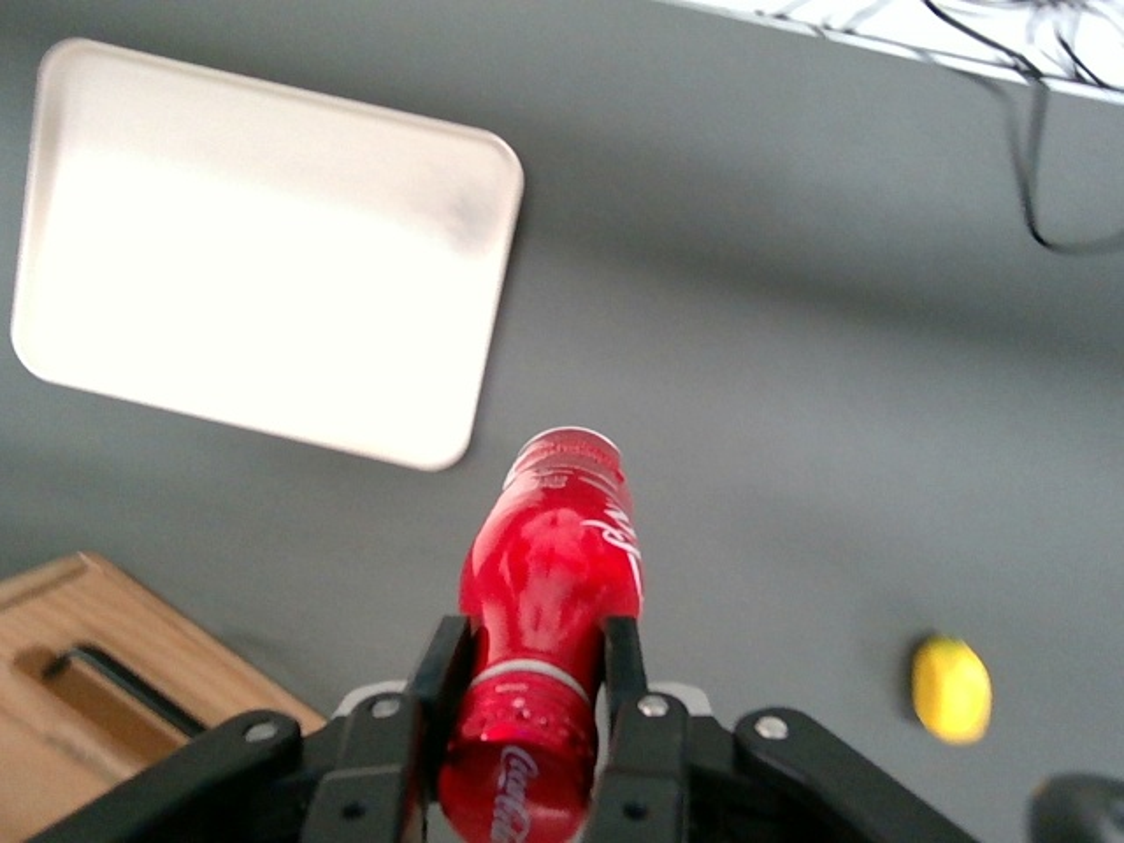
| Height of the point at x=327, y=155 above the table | 0 millimetres |
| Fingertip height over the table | 406 millimetres |
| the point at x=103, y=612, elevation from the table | 38 millimetres |
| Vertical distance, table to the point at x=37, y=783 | 165 millimetres |
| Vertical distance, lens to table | 555 millimetres |
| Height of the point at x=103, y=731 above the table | 131 millimetres |
